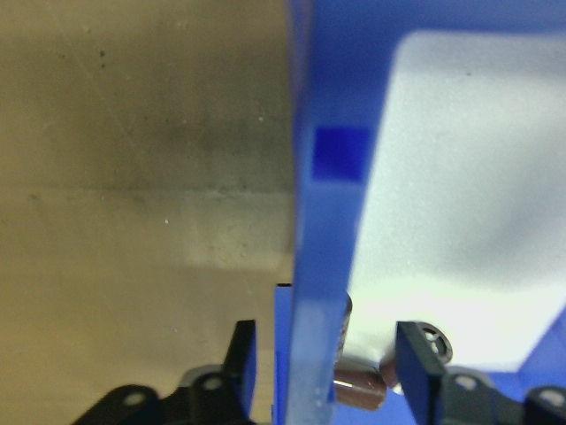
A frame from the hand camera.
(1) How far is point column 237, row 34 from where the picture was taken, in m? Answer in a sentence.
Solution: The camera is separated from point column 237, row 34 by 0.175 m.
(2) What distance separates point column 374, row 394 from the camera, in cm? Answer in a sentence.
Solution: The estimated depth of point column 374, row 394 from the camera is 27.8 cm.
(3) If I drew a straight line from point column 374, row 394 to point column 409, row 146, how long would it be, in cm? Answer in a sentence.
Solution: A straight line from point column 374, row 394 to point column 409, row 146 would be 17.9 cm long.
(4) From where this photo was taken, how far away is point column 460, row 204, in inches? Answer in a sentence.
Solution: Seen from the camera, point column 460, row 204 lies at a depth of 8.2 in.
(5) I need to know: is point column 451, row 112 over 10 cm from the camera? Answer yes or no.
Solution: Yes.
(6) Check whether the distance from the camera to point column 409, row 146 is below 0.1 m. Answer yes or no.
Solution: No.
